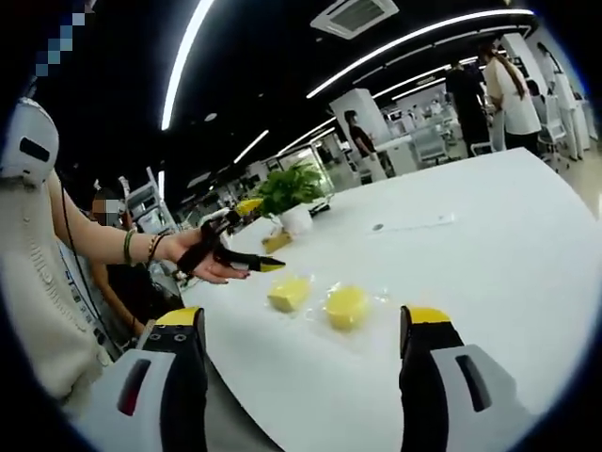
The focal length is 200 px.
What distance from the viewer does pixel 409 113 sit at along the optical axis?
4707 mm

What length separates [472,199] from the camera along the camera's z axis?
0.429m

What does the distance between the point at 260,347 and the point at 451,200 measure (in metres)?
0.674

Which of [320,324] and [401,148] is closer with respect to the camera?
[320,324]

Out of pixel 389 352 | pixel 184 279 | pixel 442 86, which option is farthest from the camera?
pixel 442 86

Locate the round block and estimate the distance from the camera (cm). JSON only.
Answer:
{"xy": [346, 306], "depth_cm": 32.1}

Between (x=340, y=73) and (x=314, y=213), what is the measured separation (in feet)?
12.945

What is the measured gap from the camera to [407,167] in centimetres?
284.4

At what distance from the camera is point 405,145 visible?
2.707m

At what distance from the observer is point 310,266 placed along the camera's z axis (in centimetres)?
60.4

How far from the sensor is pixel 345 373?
0.743 feet

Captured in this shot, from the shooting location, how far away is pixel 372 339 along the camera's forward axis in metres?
0.264

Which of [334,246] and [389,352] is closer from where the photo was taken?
[389,352]

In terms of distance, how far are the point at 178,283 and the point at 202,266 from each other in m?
1.266

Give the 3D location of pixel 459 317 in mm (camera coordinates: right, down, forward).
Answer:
(232, 141, 200)

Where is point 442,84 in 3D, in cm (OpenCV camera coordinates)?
(442.3, -437.6, 392.0)

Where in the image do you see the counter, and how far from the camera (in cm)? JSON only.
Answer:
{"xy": [470, 254], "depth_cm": 28.5}

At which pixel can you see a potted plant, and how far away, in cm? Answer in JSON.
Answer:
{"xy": [293, 196], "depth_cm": 88.4}

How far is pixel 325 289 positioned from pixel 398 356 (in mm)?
264

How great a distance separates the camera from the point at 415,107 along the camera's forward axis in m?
4.813

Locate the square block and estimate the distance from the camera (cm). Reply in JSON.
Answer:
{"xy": [287, 295], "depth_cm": 43.8}
